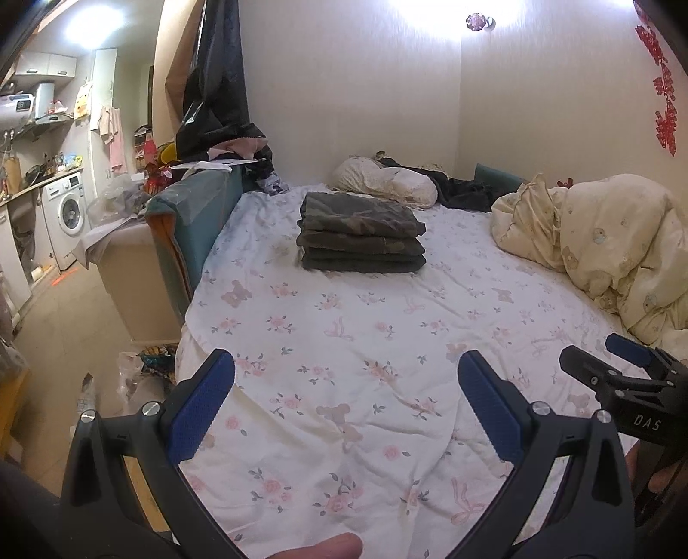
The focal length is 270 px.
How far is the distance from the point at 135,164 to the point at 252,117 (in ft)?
6.814

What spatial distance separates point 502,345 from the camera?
1.331 ft

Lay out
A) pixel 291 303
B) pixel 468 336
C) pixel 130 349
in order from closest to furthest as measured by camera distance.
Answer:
pixel 468 336 < pixel 291 303 < pixel 130 349

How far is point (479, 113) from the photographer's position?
137.0 cm

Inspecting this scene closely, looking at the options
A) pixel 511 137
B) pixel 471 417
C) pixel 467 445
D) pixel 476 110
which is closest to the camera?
pixel 467 445

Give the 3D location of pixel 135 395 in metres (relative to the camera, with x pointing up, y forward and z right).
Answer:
(-0.373, 0.572, -0.653)

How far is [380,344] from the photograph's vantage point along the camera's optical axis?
16.40 inches

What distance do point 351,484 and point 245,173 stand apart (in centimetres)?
135.7

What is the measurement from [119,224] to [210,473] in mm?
711

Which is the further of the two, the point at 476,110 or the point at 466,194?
the point at 476,110

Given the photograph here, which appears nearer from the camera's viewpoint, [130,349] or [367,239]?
[367,239]

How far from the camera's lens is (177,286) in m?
0.442

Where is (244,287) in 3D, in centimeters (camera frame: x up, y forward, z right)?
(-2.2, 51.5, -20.5)

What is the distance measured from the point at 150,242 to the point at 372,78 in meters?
1.563

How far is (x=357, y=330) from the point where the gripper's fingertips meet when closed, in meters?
0.321

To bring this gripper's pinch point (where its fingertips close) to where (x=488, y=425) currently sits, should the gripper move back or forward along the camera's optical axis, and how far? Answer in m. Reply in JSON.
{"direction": "back", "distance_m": 0.057}

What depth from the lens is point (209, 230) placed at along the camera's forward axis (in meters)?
0.590

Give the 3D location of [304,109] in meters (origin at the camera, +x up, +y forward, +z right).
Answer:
(1.007, 1.358, -0.242)

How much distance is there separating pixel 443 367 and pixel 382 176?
1.136 meters

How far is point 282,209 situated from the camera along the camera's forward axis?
1039 mm

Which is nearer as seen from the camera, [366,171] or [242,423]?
[242,423]

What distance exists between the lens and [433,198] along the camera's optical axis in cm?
120.9

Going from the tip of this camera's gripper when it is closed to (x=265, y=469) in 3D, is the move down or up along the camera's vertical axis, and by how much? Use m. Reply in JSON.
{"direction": "down", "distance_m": 0.173}

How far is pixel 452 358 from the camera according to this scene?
389 millimetres

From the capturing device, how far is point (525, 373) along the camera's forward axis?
342 mm

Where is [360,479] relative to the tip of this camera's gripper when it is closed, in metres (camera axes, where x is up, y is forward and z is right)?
(-0.181, 0.089, 0.018)

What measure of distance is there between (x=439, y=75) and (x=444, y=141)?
1.666 ft
